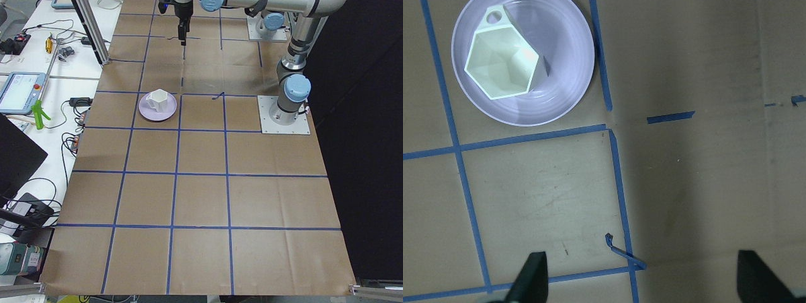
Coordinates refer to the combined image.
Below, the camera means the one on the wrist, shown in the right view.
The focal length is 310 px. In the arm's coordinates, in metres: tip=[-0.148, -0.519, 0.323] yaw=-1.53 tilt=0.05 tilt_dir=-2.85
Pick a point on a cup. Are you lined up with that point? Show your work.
Cup: pixel (501, 63)
Going straight down, the gripper lands at: (625, 146)
Offset right in the picture ≈ -0.175 m
Offset up in the picture ≈ 0.125 m
Picture right, in the arm's axes = (cos(yaw), sin(yaw)) = (cos(-1.53), sin(-1.53)) = (0.041, -0.999)
Picture up, in the arm's axes = (-sin(yaw), cos(yaw)) = (0.999, 0.041)
Move = offset right × picture right + offset up × picture up = -0.175 × (0.041, -0.999) + 0.125 × (0.999, 0.041) = (0.118, 0.180) m
Goal = tip + move = (-0.148, -0.519) + (0.118, 0.180) = (-0.030, -0.339) m
Length of the move = √(0.118² + 0.180²) = 0.215 m
Lined up (within 0.02 m)? 0.215 ≥ 0.02, so no
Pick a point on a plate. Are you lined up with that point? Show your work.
Plate: pixel (564, 60)
Going straight down, the gripper lands at: (625, 146)
Offset right in the picture ≈ -0.089 m
Offset up in the picture ≈ 0.130 m
Picture right, in the arm's axes = (cos(yaw), sin(yaw)) = (cos(-1.53), sin(-1.53)) = (0.041, -0.999)
Picture up, in the arm's axes = (-sin(yaw), cos(yaw)) = (0.999, 0.041)
Move = offset right × picture right + offset up × picture up = -0.089 × (0.041, -0.999) + 0.130 × (0.999, 0.041) = (0.126, 0.094) m
Goal = tip + move = (-0.148, -0.519) + (0.126, 0.094) = (-0.022, -0.425) m
Length of the move = √(0.126² + 0.094²) = 0.157 m
Lined up (within 0.02 m)? 0.157 ≥ 0.02, so no
